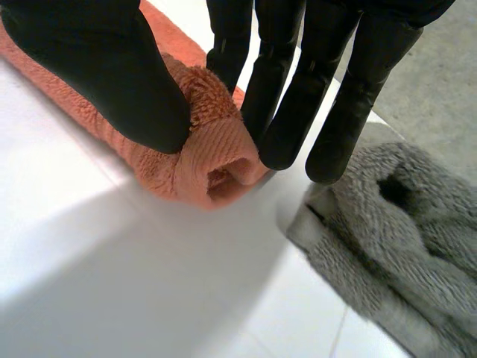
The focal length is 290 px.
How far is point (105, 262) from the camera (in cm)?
12.1
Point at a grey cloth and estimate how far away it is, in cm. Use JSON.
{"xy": [388, 233], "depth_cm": 15.3}
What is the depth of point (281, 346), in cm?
13.9
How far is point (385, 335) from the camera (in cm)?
17.6
